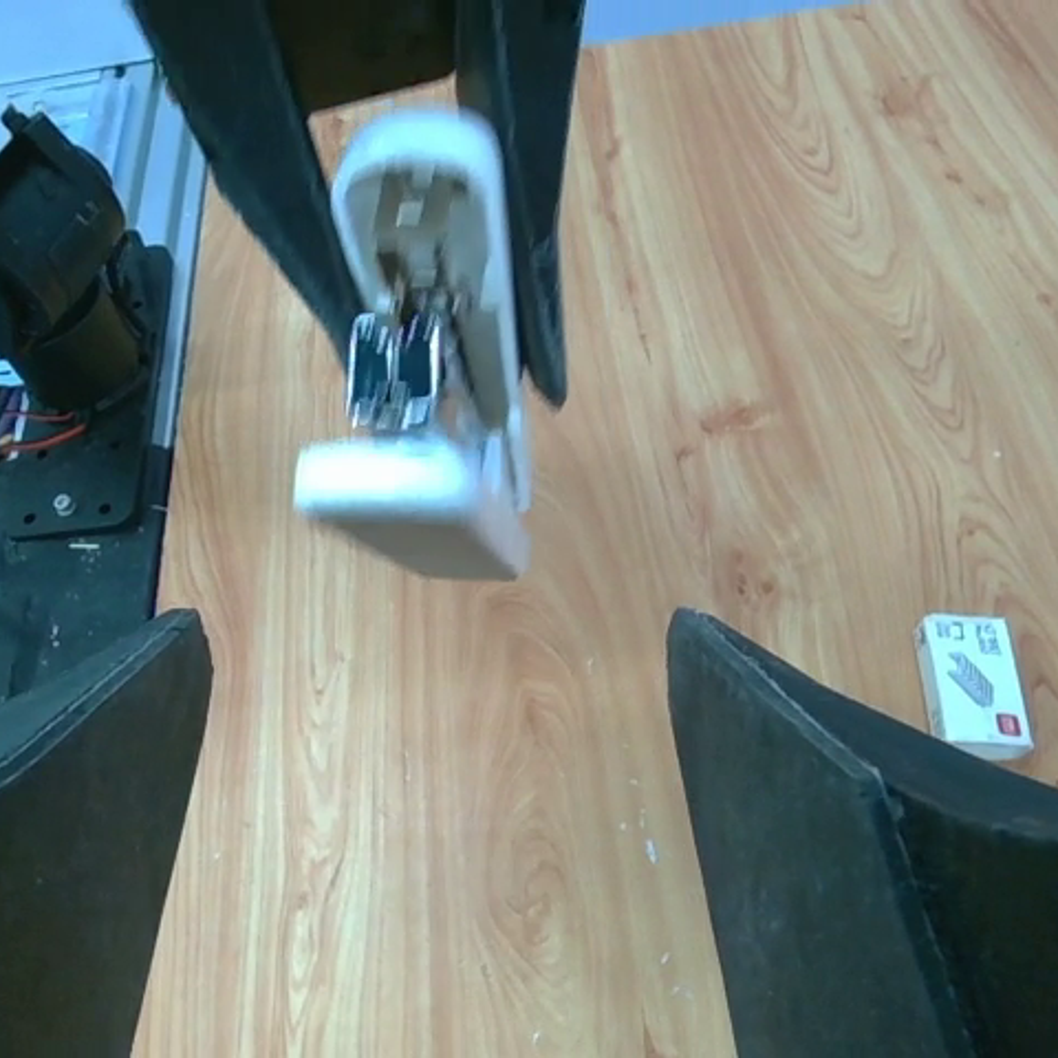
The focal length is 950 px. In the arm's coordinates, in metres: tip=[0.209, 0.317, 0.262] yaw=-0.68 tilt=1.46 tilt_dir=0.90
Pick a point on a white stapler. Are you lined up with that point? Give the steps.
White stapler: at (441, 351)
Where the gripper would land if lowered straight down: (496, 931)
Error right in the image ≈ 0.008 m (as if seen from straight overhead; perspective puts the point's pixel left of the landing spot)
Error up in the image ≈ 0.043 m
Image right, in the arm's axes = (cos(yaw), sin(yaw)) = (cos(-0.68), sin(-0.68)) = (0.778, -0.629)
Image up, in the arm's axes = (-sin(yaw), cos(yaw)) = (0.629, 0.778)
Move = error right × image right + error up × image up = 0.008 × (0.778, -0.629) + 0.043 × (0.629, 0.778) = (0.033, 0.028) m
Target = tip + move = (0.209, 0.317) + (0.033, 0.028) = (0.242, 0.345) m
Length of the move = √(0.033² + 0.028²) = 0.043 m
Lined up (within 0.02 m)? 0.043 ≥ 0.02, so no
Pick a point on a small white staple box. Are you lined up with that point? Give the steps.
Small white staple box: at (975, 684)
Where the gripper would land if lowered straight down: (496, 931)
Error right in the image ≈ 0.188 m
Error up in the image ≈ 0.080 m
Image right, in the arm's axes = (cos(yaw), sin(yaw)) = (cos(-0.68), sin(-0.68)) = (0.778, -0.629)
Image up, in the arm's axes = (-sin(yaw), cos(yaw)) = (0.629, 0.778)
Move = error right × image right + error up × image up = 0.188 × (0.778, -0.629) + 0.080 × (0.629, 0.778) = (0.197, -0.056) m
Target = tip + move = (0.209, 0.317) + (0.197, -0.056) = (0.406, 0.261) m
Length of the move = √(0.197² + (-0.056)²) = 0.205 m
Lined up (within 0.02 m)? 0.205 ≥ 0.02, so no
